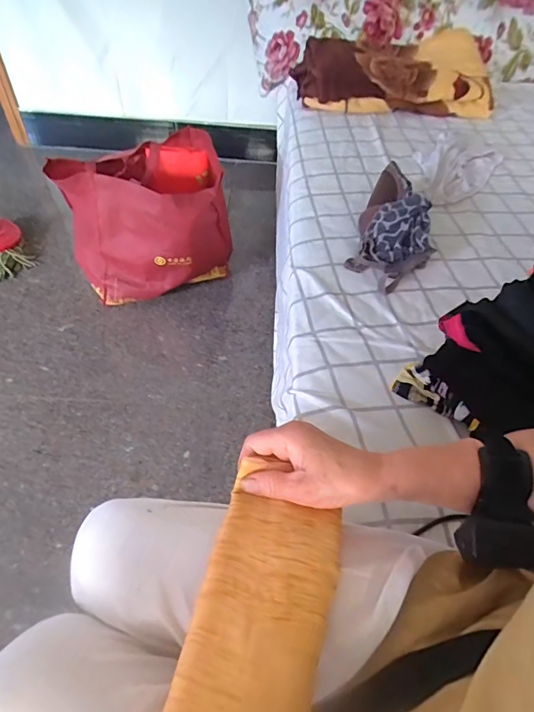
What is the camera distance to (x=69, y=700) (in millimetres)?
273

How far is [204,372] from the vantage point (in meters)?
1.05

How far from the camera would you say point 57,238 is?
4.649ft

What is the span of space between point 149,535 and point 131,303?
3.119 ft

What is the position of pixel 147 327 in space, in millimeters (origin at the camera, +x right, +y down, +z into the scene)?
(-322, -77, 1144)

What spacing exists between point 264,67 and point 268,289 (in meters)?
0.78

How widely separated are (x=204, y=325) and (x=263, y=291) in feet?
0.69

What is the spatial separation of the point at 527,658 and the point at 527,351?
372mm

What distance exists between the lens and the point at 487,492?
33.0 cm

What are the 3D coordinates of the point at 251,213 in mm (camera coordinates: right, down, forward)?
(-51, -480, 1436)

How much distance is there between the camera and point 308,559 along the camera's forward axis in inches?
12.08

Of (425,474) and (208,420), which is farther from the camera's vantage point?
(208,420)

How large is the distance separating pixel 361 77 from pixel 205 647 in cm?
122.2

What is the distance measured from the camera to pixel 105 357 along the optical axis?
1.07 m

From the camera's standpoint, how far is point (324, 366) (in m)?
0.58

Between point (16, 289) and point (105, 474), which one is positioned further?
point (16, 289)

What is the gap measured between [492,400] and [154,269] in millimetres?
904

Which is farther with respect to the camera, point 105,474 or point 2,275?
point 2,275

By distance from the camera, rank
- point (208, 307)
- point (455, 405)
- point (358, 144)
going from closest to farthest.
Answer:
point (455, 405), point (358, 144), point (208, 307)

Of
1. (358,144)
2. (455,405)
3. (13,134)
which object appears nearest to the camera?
(455,405)

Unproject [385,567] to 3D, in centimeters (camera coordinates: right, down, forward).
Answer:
(9.2, 16.4, 32.9)

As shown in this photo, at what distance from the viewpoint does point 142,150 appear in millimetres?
1152

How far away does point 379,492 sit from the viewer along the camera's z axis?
0.33 meters
